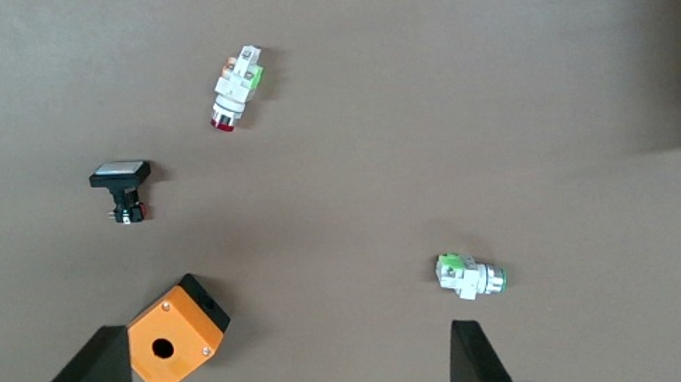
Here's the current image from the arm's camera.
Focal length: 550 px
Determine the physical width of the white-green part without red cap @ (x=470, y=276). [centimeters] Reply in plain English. Measured across, the white-green part without red cap @ (x=470, y=276) comes to 3.7 centimeters.
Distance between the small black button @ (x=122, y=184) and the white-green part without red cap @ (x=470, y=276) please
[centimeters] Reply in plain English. The straight-line distance between the small black button @ (x=122, y=184) and the white-green part without red cap @ (x=470, y=276) is 34.3 centimeters.
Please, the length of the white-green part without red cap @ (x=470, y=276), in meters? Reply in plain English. Along its longest axis, the white-green part without red cap @ (x=470, y=276) measures 0.067 meters.
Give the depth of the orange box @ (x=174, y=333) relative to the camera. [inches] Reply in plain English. The orange box @ (x=174, y=333) is at a depth of 20.3 inches.
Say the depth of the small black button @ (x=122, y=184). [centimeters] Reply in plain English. From the lens, the small black button @ (x=122, y=184) is about 52.3 centimeters away.
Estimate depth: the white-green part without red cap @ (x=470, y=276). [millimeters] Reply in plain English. From where the picture was taken, the white-green part without red cap @ (x=470, y=276) is about 511 millimeters away.
